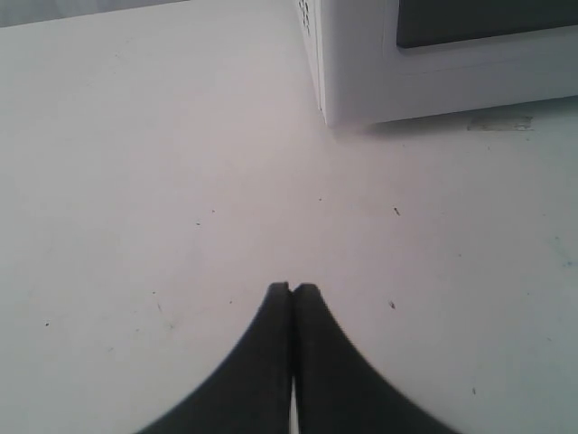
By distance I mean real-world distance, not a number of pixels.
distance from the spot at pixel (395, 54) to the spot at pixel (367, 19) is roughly 36 millimetres
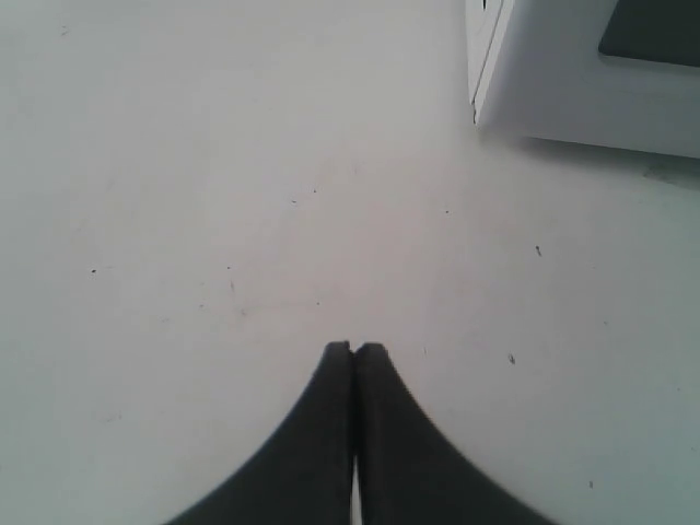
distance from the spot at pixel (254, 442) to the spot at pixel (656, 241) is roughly 258 millimetres
